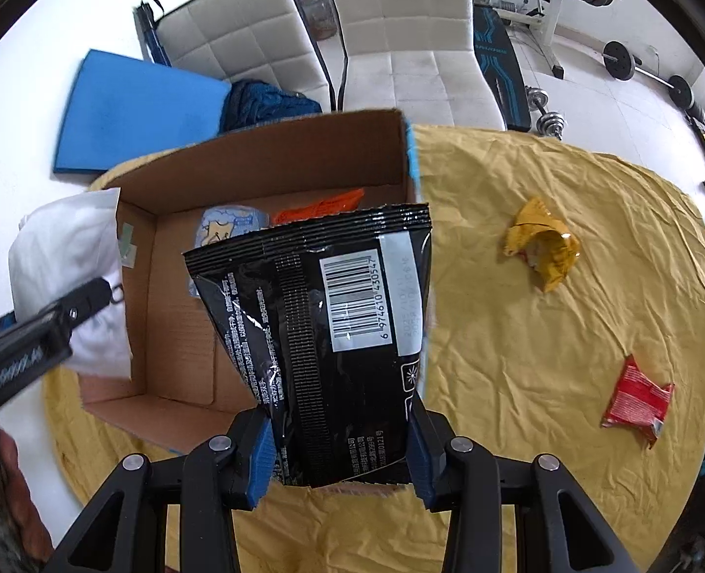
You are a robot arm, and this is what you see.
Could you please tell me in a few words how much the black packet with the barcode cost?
Sorry, I can't tell.
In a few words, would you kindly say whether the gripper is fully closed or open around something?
Open, around a packet.
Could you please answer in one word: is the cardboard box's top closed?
No
Can you tell me which is farther away, the pale blue pack at (225,226) or the crumpled yellow wrapper at (543,245)?
The farther one is the pale blue pack.
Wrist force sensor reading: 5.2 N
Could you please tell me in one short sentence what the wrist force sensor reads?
The wrist force sensor reads 5.2 N.
